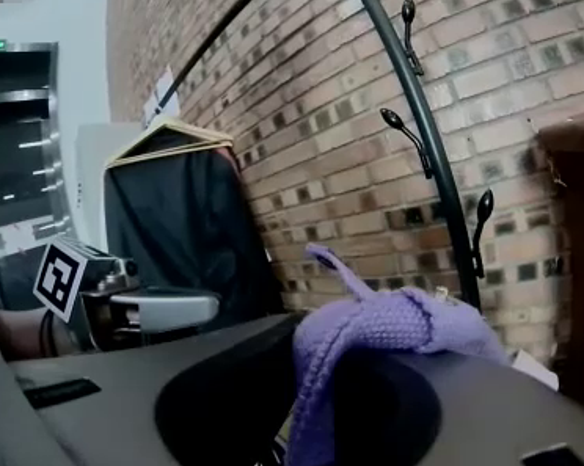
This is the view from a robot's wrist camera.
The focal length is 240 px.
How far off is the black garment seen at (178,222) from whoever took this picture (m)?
0.753 m
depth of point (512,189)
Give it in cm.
36.9 cm
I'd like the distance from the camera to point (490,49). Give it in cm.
29.2 cm
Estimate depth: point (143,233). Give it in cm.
70.7 cm
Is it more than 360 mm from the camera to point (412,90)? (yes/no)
No
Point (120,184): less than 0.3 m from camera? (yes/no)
No
